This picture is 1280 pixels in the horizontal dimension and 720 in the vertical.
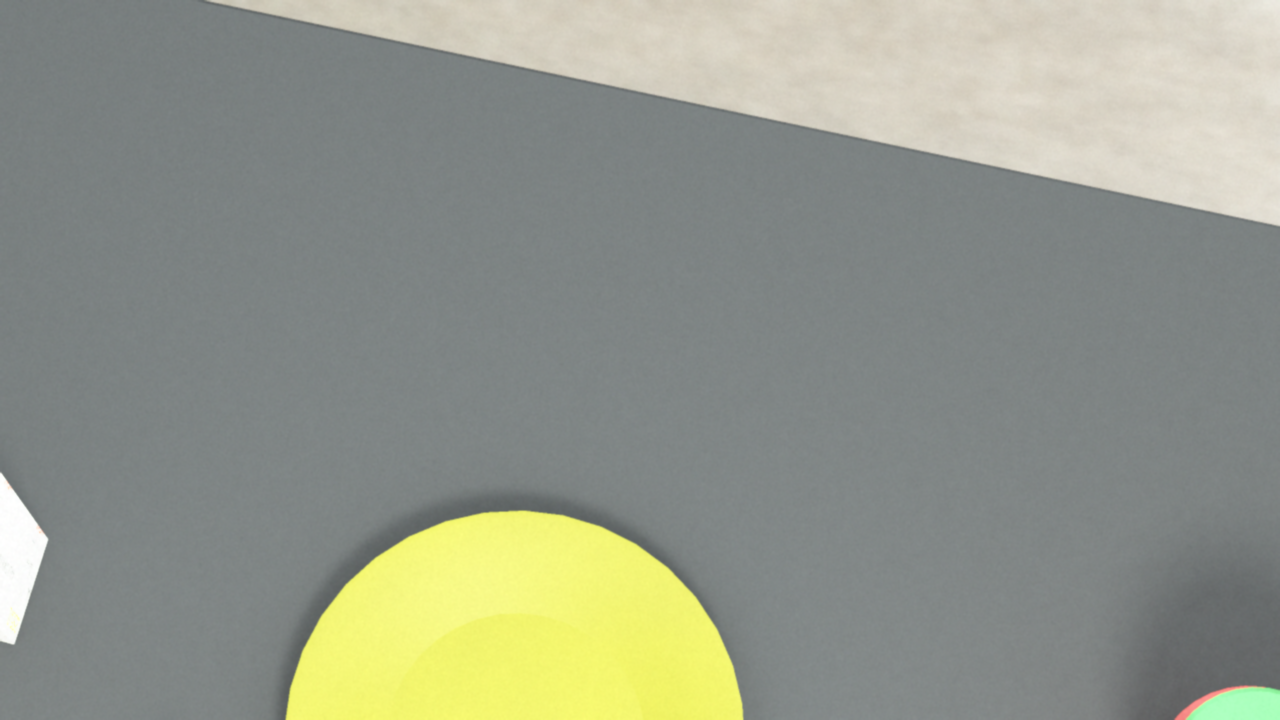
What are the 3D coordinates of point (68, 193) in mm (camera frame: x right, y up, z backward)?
(-262, 76, -1806)

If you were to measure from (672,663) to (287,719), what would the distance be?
0.563ft

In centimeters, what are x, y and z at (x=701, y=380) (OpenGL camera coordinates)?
(2.8, -0.9, -178.7)

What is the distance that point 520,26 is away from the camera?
97.00 inches

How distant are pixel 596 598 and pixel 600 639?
0.061ft

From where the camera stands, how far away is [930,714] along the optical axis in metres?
1.75

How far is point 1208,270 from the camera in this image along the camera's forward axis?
1.80 m

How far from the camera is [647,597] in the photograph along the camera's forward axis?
1.75 metres

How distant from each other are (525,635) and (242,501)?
142 mm

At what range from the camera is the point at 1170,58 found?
2.26 m

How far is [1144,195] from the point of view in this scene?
2.52m

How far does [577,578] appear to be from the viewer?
175.3 centimetres

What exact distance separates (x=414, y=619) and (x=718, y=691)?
5.48 inches

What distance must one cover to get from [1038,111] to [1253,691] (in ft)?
2.76

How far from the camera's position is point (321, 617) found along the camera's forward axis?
174.0 centimetres

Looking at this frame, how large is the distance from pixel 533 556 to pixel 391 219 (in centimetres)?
17.4

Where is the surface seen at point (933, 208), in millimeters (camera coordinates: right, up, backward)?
(135, 70, -1807)

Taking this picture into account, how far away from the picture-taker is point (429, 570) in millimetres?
1750
